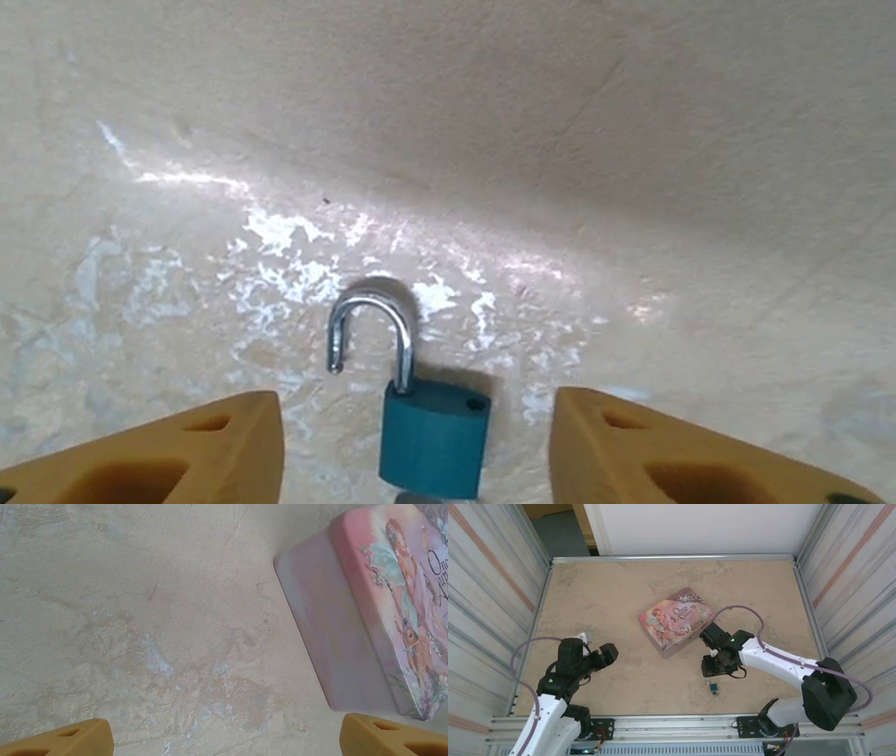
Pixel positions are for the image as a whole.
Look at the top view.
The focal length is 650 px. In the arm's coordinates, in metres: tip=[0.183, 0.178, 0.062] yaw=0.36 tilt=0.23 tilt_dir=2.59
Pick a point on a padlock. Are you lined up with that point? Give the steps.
Padlock: pixel (433, 429)
Going straight down, the gripper lands at: (453, 274)
Offset right in the picture: about -0.003 m
Offset up in the picture: about -0.034 m
Picture right, in the arm's axes = (cos(yaw), sin(yaw)) = (cos(0.36), sin(0.36)) = (0.936, 0.352)
Picture up, in the arm's axes = (-sin(yaw), cos(yaw)) = (-0.352, 0.936)
Move = offset right * picture right + offset up * picture up = -0.003 * (0.936, 0.352) + (-0.034) * (-0.352, 0.936) = (0.009, -0.033) m
New position = tip + move = (0.183, 0.178) + (0.009, -0.033) = (0.192, 0.145) m
Distance to move = sqrt(0.009^2 + (-0.033)^2) = 0.034 m
Lined up (within 0.02 m)? 0.034 >= 0.02, so no
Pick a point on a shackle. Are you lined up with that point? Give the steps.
Shackle: pixel (405, 345)
Going straight down, the gripper lands at: (453, 274)
Offset right in the picture: about -0.010 m
Offset up in the picture: about -0.018 m
Picture right, in the arm's axes = (cos(yaw), sin(yaw)) = (cos(0.36), sin(0.36)) = (0.936, 0.352)
Picture up, in the arm's axes = (-sin(yaw), cos(yaw)) = (-0.352, 0.936)
Move = offset right * picture right + offset up * picture up = -0.010 * (0.936, 0.352) + (-0.018) * (-0.352, 0.936) = (-0.003, -0.020) m
New position = tip + move = (0.183, 0.178) + (-0.003, -0.020) = (0.180, 0.158) m
Distance to move = sqrt((-0.003)^2 + (-0.020)^2) = 0.02022 m
Lined up (within 0.02 m)? 0.02022 >= 0.02, so no
